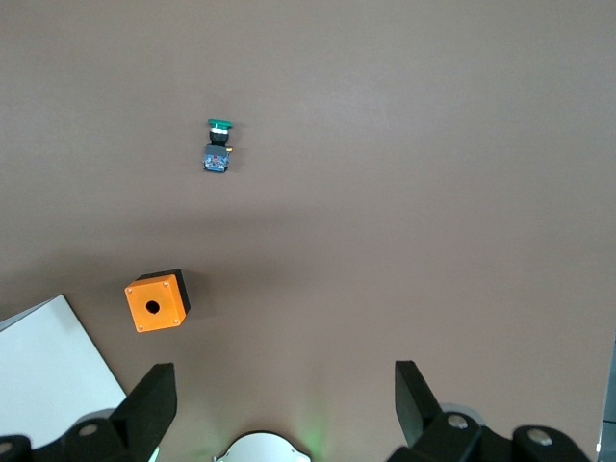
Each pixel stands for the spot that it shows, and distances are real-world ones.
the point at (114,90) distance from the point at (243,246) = 32 centimetres
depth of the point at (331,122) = 60 centimetres
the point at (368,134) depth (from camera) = 61 centimetres
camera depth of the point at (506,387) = 71 centimetres
